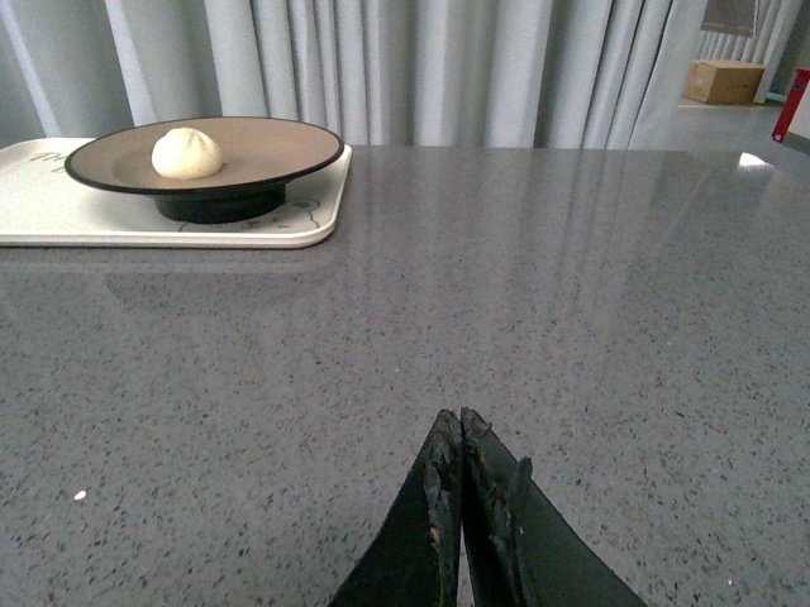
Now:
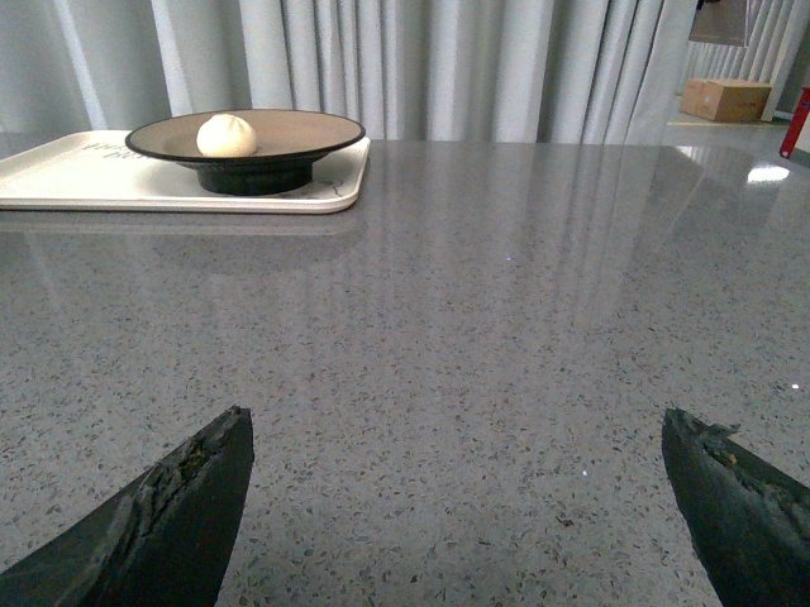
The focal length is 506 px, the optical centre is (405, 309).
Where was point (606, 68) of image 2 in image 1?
[610, 67]
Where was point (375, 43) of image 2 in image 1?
[356, 40]
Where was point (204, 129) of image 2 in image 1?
[159, 146]
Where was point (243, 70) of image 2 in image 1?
[211, 69]
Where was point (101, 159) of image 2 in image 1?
[46, 177]
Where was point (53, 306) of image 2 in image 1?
out of view
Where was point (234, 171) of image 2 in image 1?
[194, 200]
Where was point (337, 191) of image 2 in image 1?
[313, 218]
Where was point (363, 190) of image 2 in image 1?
[343, 213]
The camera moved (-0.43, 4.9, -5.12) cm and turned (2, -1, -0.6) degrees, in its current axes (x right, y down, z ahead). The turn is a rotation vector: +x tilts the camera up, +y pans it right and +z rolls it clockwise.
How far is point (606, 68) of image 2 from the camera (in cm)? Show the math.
Same point in image 1: (610, 67)
Lens distortion: small
Corrected for the turn = (610, 67) rotated by (-2, 1, 0.6) degrees = (619, 89)
Shift in y = 89 - 68 = 21 px
Pixels from centre = 89 - 309 = -220 px
Depth = (focal length * move down - pixels from centre * move ahead) / shift = (506 * 4.9 - (-220) * (-5.12)) / 21 = (2479.4 - 1126.4) / 21 = 1353 / 21 = 64.4 cm
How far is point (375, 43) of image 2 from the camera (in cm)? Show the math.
Same point in image 1: (356, 40)
Lens distortion: small
Corrected for the turn = (356, 40) rotated by (-2, 1, 0.6) degrees = (368, 62)
Shift in y = 62 - 43 = 19 px
Pixels from centre = 62 - 309 = -247 px
Depth = (focal length * move down - pixels from centre * move ahead) / shift = (506 * 4.9 - (-247) * (-5.12)) / 19 = (2479.4 - 1264.64) / 19 = 1214.76 / 19 = 63.9 cm
